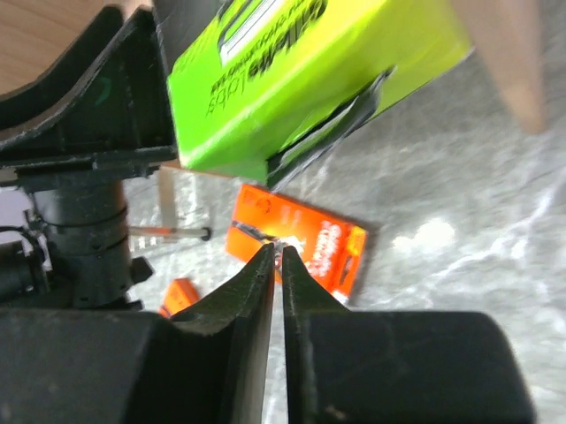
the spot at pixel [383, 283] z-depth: 360 mm.
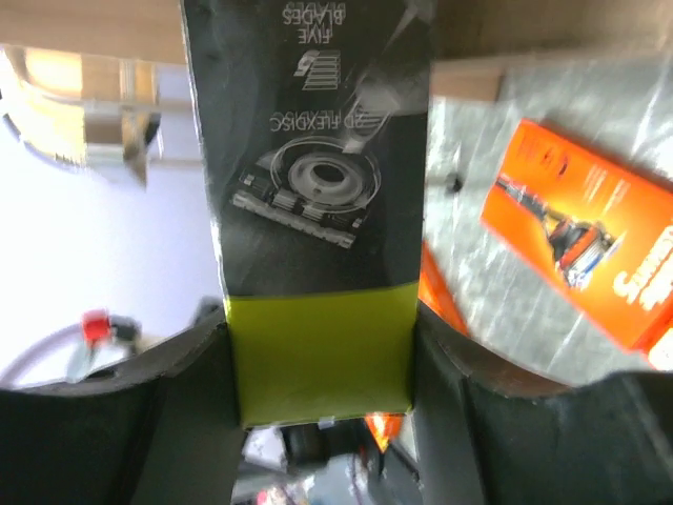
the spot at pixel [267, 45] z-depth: 89 mm.
